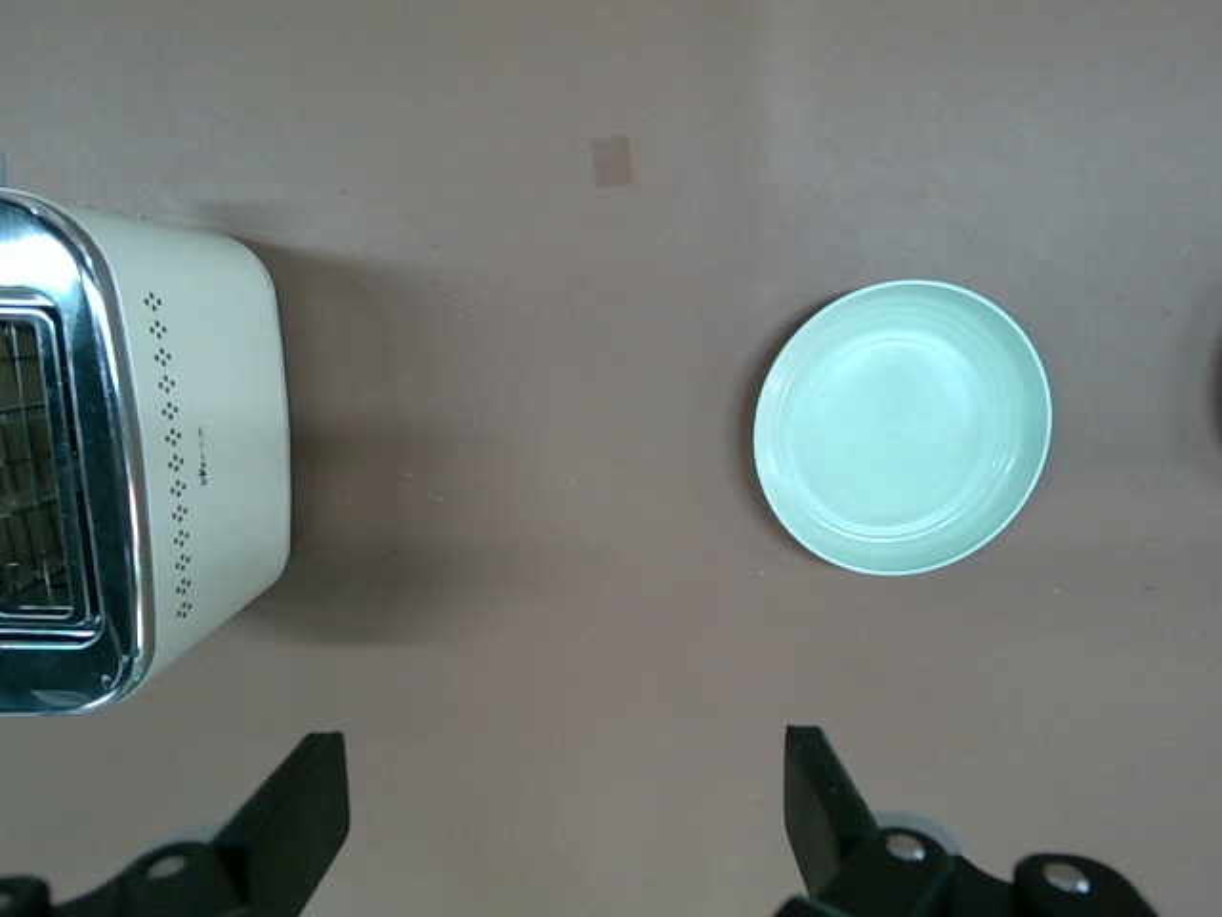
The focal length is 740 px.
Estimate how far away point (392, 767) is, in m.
0.57
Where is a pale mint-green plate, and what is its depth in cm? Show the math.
Position in the image: (905, 409)
Edge pixels: (755, 427), (1051, 427)
Span in pixels = 1051 - 755 = 296 px
True span ≈ 19.9 cm
Depth = focal length × true span / span in pixels = 740 × 19.9 / 296 = 49.7 cm
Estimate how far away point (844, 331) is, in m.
0.49
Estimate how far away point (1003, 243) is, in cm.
48.8
